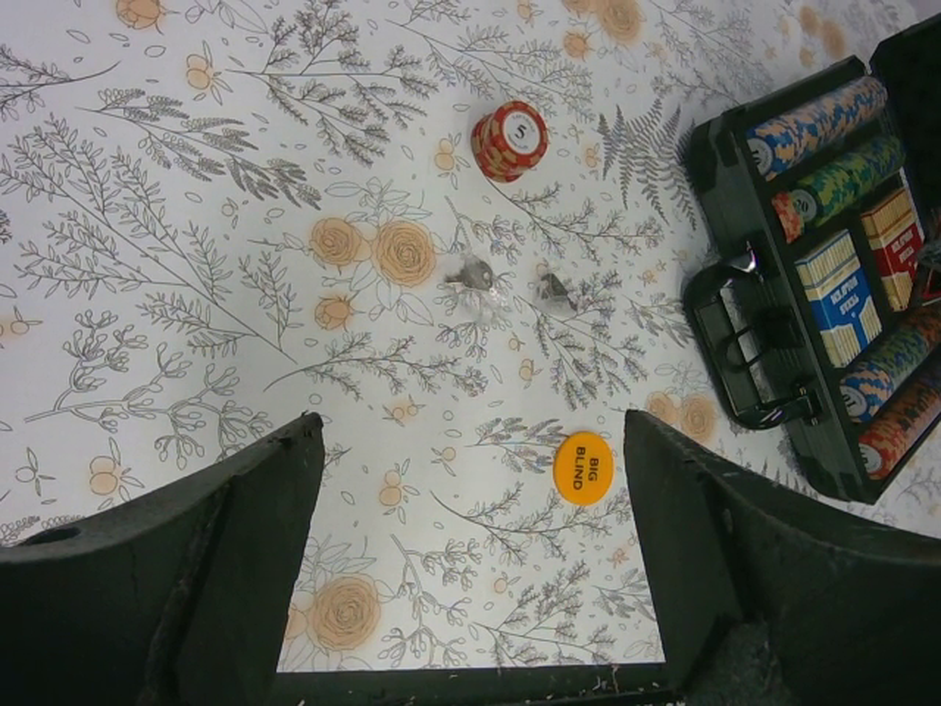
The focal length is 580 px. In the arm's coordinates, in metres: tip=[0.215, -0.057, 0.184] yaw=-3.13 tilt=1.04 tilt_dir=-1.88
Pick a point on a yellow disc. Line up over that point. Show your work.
Yellow disc: at (582, 469)
Going straight down, the gripper lands at: (315, 419)
Offset right in the picture ≈ 0.178 m
Offset up in the picture ≈ -0.034 m
Picture right, in the arm's axes = (cos(yaw), sin(yaw)) = (cos(-3.13), sin(-3.13)) = (-1.000, -0.012)
Picture up, in the arm's axes = (-sin(yaw), cos(yaw)) = (0.012, -1.000)
Move = offset right × picture right + offset up × picture up = 0.178 × (-1.000, -0.012) + (-0.034) × (0.012, -1.000) = (-0.178, 0.032) m
New position = tip + move = (0.215, -0.057) + (-0.178, 0.032) = (0.037, -0.025) m
Distance to move = √((-0.178)² + 0.032²) = 0.181 m
Lined up before the move (within 0.02 m)? 0.181 ≥ 0.02, so no
